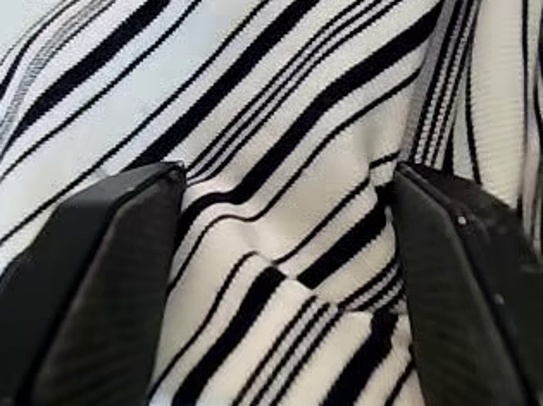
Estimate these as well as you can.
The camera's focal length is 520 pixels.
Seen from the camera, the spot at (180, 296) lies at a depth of 98 millimeters.
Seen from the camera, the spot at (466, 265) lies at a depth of 64 millimeters.
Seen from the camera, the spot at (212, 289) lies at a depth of 97 millimeters.
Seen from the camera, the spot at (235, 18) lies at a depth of 111 millimeters.
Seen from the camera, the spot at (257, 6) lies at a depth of 111 millimeters.
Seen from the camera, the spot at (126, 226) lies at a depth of 75 millimeters.
